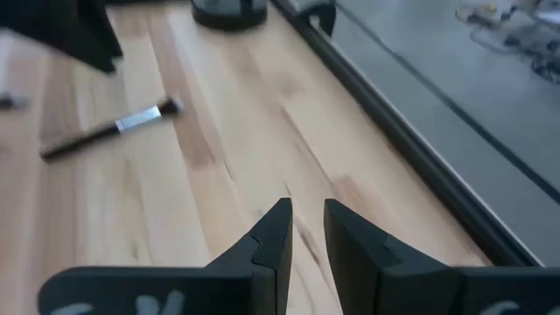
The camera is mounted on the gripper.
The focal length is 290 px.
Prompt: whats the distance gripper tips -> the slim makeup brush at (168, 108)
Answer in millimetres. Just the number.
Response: 267

